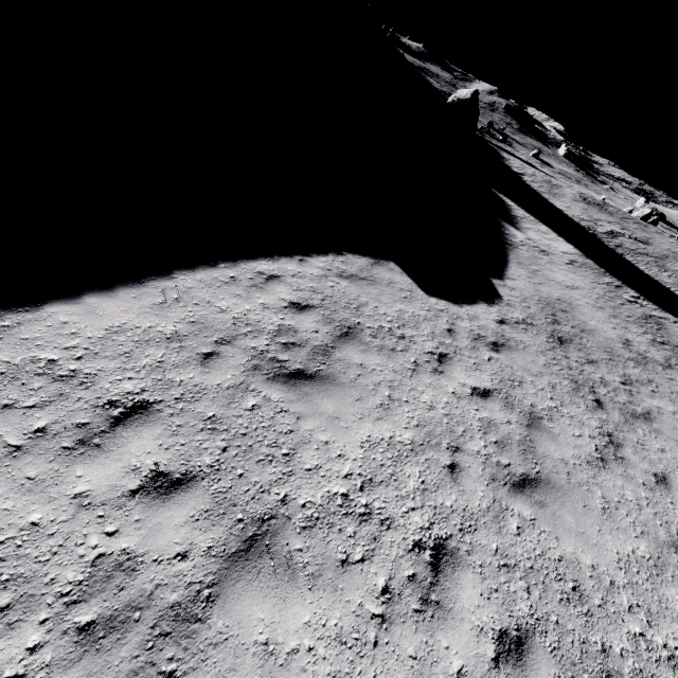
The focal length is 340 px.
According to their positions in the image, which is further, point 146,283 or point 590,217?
point 590,217

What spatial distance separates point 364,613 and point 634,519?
533 cm

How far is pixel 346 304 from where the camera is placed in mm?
7723

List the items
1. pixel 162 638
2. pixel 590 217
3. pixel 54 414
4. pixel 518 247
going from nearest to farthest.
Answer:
pixel 162 638 → pixel 54 414 → pixel 518 247 → pixel 590 217

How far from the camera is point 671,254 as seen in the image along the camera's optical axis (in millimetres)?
24797

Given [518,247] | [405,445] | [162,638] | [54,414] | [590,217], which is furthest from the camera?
[590,217]

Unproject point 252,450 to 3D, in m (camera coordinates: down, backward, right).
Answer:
(1.43, -4.34, -1.11)

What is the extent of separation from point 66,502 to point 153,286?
3.77 metres

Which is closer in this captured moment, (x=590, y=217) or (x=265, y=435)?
(x=265, y=435)

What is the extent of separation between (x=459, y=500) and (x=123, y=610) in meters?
4.02

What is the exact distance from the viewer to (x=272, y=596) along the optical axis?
10.8ft

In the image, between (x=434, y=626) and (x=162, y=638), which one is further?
(x=434, y=626)

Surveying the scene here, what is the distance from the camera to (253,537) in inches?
142

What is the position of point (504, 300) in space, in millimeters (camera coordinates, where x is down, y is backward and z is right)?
(-1312, -11500, 5624)

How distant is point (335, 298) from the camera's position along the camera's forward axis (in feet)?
25.4

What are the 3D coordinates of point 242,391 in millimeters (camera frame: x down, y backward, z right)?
(767, -4961, -1419)

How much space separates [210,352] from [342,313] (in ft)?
10.0

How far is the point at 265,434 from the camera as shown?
15.0 feet

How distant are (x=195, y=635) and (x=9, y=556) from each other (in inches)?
68.0

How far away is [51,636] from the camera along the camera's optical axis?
264 cm

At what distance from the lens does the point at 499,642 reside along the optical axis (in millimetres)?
3627

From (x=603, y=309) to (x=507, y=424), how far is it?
11891 millimetres

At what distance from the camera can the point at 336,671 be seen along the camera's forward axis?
302 cm
